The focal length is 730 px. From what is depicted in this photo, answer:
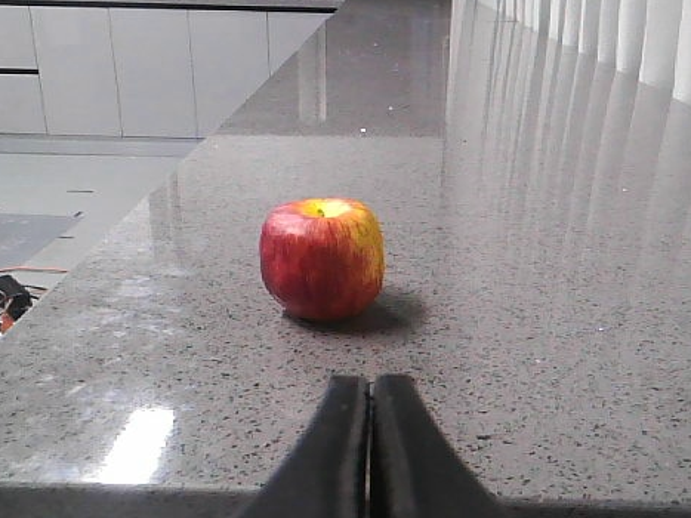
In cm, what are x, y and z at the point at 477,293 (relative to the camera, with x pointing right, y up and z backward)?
(8.3, -2.2, -46.0)

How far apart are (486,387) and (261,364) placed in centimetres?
11.5

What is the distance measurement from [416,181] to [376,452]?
0.61 metres

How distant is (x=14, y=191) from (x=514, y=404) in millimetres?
3548

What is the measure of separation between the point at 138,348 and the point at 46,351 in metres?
0.05

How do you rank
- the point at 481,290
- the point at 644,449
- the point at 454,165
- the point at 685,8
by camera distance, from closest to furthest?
the point at 644,449, the point at 481,290, the point at 454,165, the point at 685,8

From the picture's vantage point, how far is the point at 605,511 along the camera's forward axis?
0.928ft

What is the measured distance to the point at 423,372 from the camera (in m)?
0.37

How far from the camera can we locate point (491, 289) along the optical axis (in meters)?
0.47

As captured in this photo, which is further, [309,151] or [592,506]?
[309,151]

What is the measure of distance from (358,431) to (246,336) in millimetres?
310

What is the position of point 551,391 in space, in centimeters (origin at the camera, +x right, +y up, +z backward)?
(10.1, -6.5, -35.6)

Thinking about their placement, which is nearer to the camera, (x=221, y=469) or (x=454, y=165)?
(x=221, y=469)

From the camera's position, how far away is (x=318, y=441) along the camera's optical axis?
9.8 centimetres

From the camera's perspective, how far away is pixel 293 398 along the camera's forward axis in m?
0.35

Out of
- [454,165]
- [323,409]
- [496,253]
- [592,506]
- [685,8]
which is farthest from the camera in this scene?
[685,8]

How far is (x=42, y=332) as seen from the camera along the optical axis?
416mm

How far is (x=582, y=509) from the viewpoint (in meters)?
0.28

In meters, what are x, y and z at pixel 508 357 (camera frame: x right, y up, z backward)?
(0.086, -0.052, -0.386)

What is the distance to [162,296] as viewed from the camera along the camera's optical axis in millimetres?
456

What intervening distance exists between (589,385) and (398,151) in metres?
0.48

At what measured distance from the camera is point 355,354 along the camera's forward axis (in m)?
0.39

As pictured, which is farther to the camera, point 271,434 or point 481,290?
point 481,290
